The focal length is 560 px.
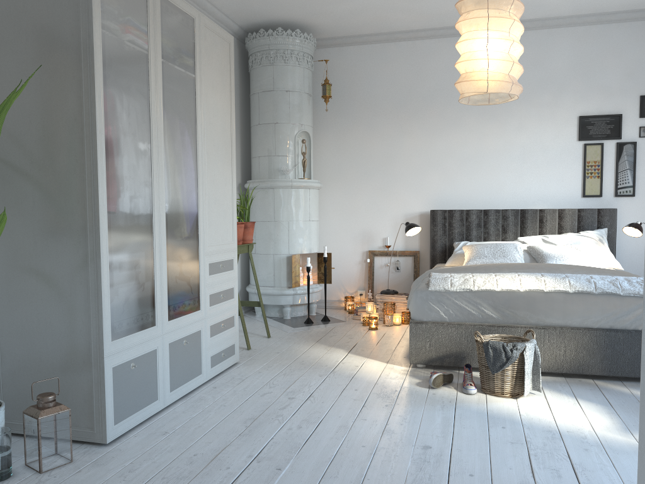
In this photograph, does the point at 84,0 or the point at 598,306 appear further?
the point at 598,306

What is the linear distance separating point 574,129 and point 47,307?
4.78 m

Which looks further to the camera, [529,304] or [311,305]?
[311,305]

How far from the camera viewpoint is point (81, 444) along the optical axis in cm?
247

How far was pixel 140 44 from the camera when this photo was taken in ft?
12.4

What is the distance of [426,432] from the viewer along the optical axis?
259 centimetres

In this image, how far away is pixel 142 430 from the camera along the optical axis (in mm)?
2624

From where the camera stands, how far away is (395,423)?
8.84 feet

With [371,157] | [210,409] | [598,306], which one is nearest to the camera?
[210,409]

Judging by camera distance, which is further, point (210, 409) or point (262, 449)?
point (210, 409)

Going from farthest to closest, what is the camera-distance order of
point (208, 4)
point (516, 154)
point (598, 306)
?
1. point (516, 154)
2. point (208, 4)
3. point (598, 306)

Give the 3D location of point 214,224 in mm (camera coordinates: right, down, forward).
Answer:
(-666, -170, 3442)

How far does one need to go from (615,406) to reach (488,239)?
8.70 feet

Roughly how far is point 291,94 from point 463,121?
172cm

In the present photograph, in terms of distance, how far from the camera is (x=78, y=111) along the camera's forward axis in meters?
2.37

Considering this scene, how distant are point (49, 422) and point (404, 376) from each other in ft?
6.65

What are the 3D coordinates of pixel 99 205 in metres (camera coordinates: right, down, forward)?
(-0.95, -0.20, 2.37)

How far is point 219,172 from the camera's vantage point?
3502 millimetres

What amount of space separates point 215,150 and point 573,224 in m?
3.49

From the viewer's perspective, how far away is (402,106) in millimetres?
5692

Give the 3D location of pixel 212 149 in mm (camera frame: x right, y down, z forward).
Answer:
(-670, -625, 3404)

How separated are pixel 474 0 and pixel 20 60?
2.10m

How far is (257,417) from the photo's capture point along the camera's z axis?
2.78 metres
